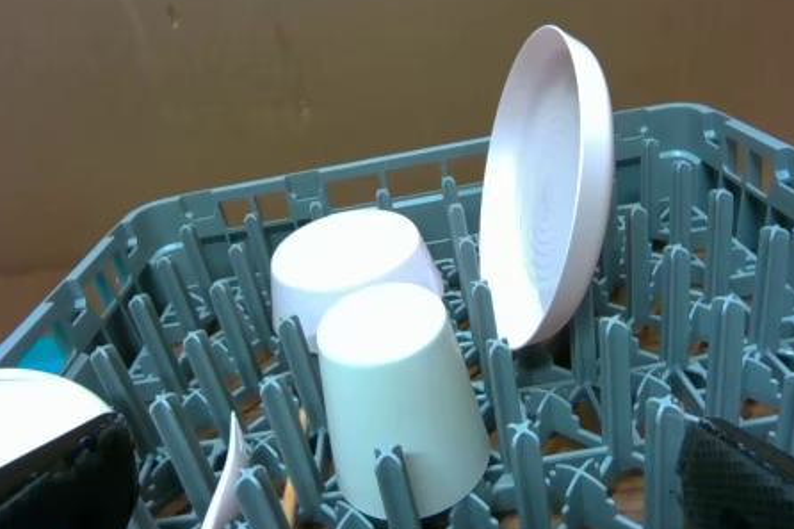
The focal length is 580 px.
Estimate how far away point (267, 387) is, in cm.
26.3
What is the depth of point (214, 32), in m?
0.562
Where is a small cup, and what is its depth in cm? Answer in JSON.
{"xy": [390, 362], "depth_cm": 22.6}
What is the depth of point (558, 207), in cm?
33.6
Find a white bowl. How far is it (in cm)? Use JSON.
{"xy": [549, 171], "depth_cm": 35.3}
